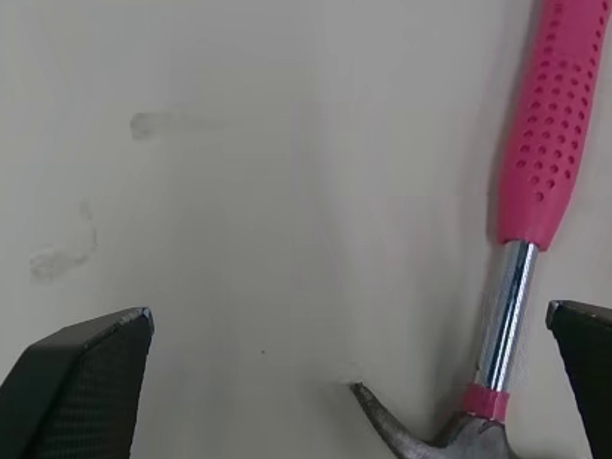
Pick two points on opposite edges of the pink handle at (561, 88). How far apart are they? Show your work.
Physical size ≈ 2.0 cm
Opposite edges: (523, 80), (592, 96)
Size in the image = √((592 - 523)² + (96 - 80)²) = 71 px
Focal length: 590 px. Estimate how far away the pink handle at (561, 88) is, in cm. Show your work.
Depth = focal length × physical size / size in the image = 590 × 2.0 / 71 = 16.6 cm
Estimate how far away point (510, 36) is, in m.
0.189
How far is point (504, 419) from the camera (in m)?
0.157
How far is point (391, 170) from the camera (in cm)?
18.2
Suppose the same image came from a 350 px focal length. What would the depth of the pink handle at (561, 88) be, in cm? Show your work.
Depth = focal length × physical size / size in the image = 350 × 2.0 / 71 = 9.9 cm
